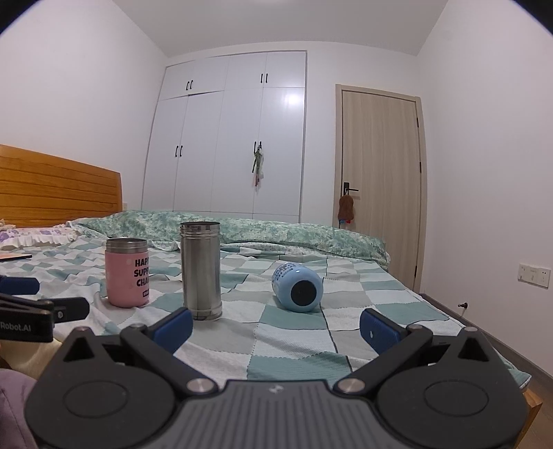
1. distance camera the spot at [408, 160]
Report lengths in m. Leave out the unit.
2.11
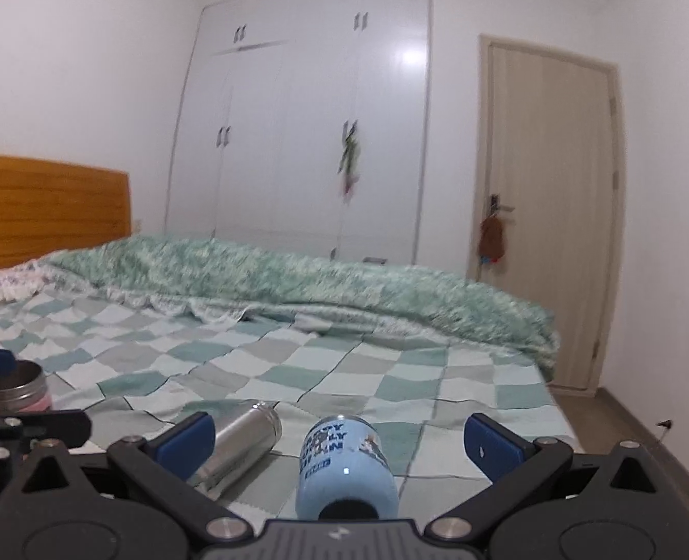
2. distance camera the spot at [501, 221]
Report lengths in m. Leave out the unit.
1.92
